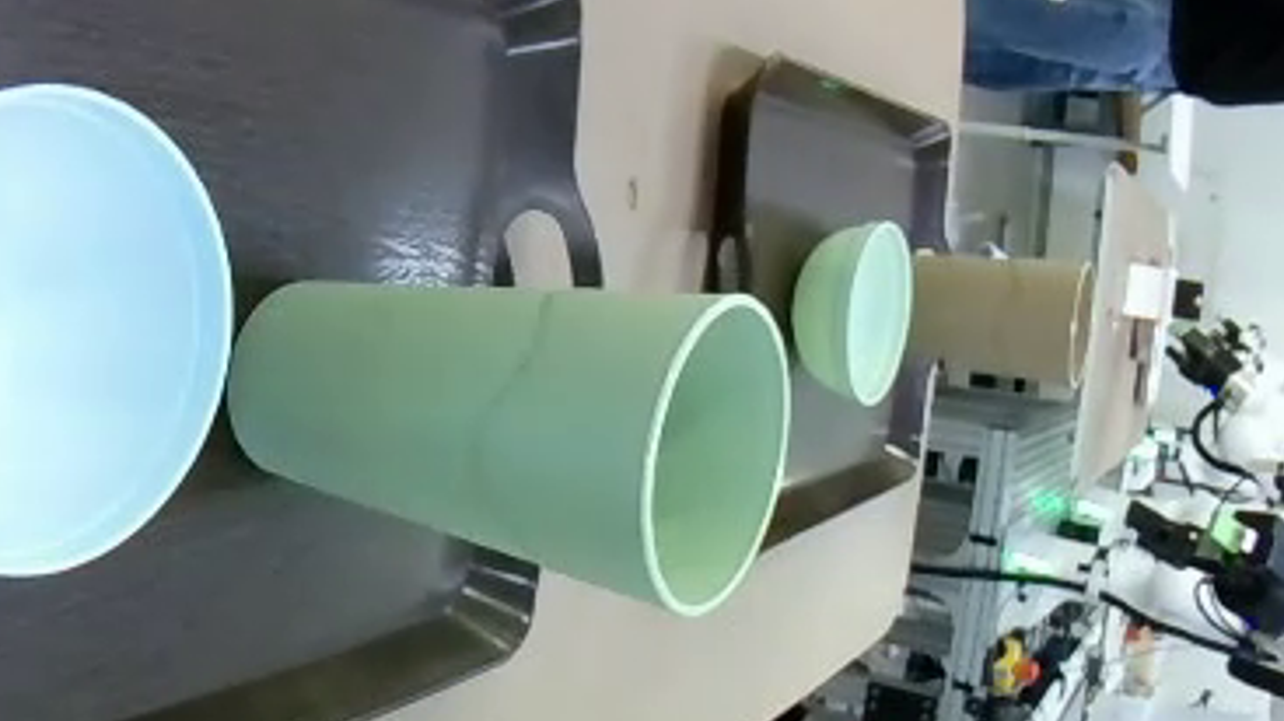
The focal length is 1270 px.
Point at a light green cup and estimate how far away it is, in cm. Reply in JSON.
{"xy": [512, 435], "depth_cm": 33.1}
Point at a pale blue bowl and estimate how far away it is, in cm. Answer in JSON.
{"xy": [22, 372], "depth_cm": 31.4}
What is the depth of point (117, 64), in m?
0.362
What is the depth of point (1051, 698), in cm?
208.9
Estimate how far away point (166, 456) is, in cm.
33.7
